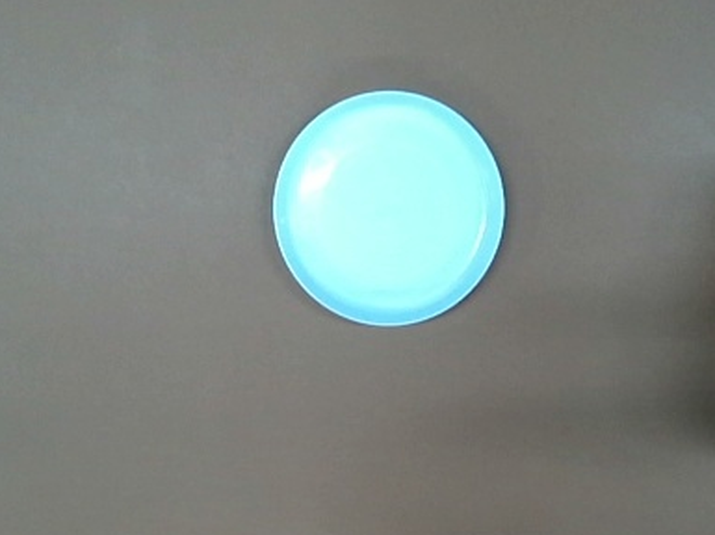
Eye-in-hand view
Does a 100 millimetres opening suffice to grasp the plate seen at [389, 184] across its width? no
